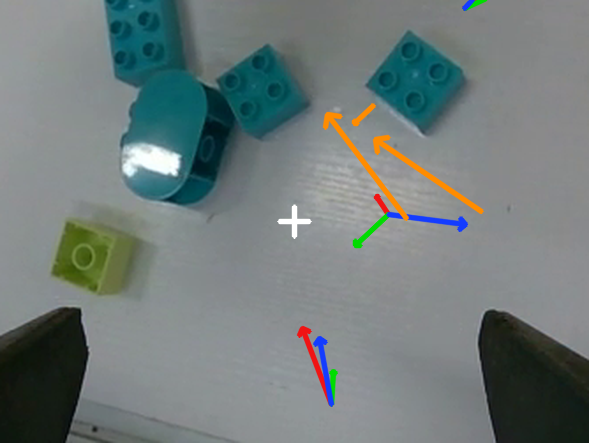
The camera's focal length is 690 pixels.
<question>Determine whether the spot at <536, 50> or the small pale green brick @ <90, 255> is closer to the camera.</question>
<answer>The spot at <536, 50></answer>
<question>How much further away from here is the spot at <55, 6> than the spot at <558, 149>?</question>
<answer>85mm</answer>
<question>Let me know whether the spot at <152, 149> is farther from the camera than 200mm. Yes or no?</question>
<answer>Yes</answer>
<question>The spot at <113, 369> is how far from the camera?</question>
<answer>365mm</answer>
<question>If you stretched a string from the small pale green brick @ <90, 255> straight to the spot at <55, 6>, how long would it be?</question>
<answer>144mm</answer>
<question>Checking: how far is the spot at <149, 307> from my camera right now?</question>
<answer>361mm</answer>
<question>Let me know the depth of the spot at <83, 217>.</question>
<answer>376mm</answer>
